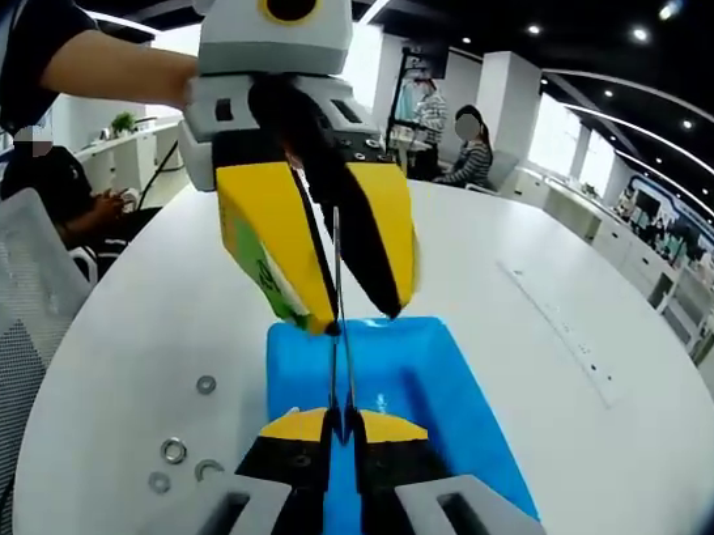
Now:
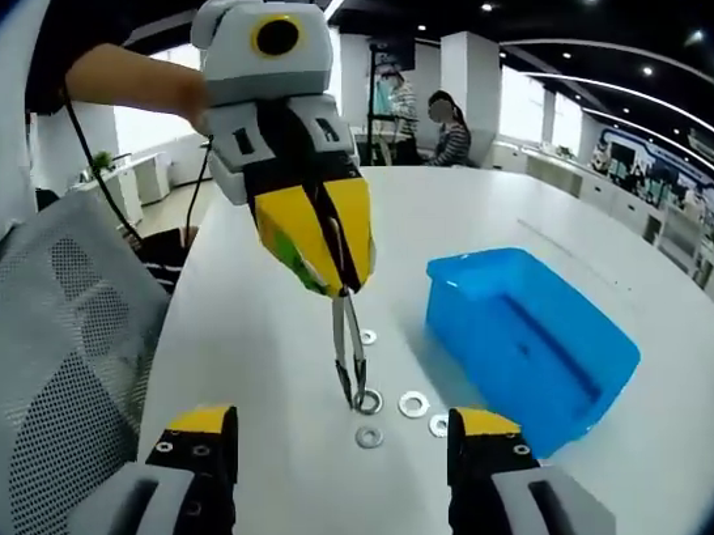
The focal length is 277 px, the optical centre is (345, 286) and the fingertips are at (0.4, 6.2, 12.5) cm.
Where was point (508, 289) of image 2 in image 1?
[413, 366]
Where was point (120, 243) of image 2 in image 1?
[54, 241]
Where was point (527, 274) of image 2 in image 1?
[436, 350]
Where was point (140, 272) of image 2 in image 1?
[66, 267]
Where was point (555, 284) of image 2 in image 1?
[459, 369]
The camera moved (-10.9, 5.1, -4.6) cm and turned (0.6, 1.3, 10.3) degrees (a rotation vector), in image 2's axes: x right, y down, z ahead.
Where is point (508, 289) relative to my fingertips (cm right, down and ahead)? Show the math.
Same point in image 1: (413, 366)
Lens distortion: too large to triangulate
Depth: about 25.0 cm
Right of the camera: about 16.8 cm
Down from the camera: about 0.3 cm
Offset = (right, down, depth) - fingertips = (16.8, 0.3, 25.0) - (0.4, 6.2, 12.5) = (16.4, -5.9, 12.5) cm
Between the fingers? no
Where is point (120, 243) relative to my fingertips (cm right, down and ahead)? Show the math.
Same point in image 1: (54, 241)
Lens distortion: too large to triangulate
Depth: about 21.0 cm
Right of the camera: about -22.8 cm
Down from the camera: about -4.4 cm
Offset = (right, down, depth) - fingertips = (-22.8, -4.4, 21.0) - (0.4, 6.2, 12.5) = (-23.2, -10.6, 8.5) cm
Between the fingers? no
